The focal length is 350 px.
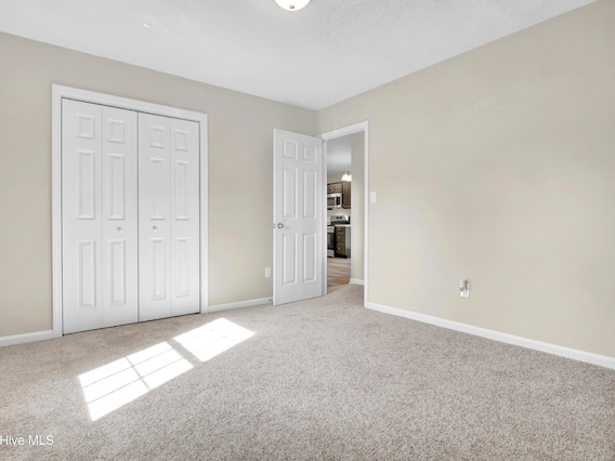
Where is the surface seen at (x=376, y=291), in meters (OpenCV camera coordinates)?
(0.76, 0.68, 3.92)

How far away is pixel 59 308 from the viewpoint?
2929 millimetres

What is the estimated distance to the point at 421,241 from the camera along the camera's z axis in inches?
137

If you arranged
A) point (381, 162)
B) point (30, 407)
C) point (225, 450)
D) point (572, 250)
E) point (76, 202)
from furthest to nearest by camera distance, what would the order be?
point (381, 162), point (76, 202), point (572, 250), point (30, 407), point (225, 450)

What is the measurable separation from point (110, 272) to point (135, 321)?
54cm

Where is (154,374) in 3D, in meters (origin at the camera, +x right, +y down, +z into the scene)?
(-0.97, 0.91, 2.20)

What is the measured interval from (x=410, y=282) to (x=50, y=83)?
12.2ft

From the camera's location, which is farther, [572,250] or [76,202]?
[76,202]

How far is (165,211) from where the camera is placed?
11.5 ft

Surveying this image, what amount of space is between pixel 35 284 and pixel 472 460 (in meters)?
3.26

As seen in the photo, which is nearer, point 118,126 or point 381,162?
point 118,126

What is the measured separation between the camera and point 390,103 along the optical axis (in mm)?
3751

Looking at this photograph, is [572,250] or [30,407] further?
[572,250]

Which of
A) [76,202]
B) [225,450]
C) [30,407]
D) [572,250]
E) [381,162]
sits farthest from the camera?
[381,162]

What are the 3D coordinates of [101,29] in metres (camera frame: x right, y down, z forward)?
(-1.59, -1.55, 2.68)

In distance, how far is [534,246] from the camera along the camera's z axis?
8.88 feet

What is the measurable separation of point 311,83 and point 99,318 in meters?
3.11

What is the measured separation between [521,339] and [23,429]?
3.21 m

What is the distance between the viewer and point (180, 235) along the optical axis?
11.8ft

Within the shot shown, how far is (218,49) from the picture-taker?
2990mm

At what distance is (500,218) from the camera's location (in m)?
2.90

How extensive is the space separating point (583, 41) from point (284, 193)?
2.91m

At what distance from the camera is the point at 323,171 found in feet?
15.1
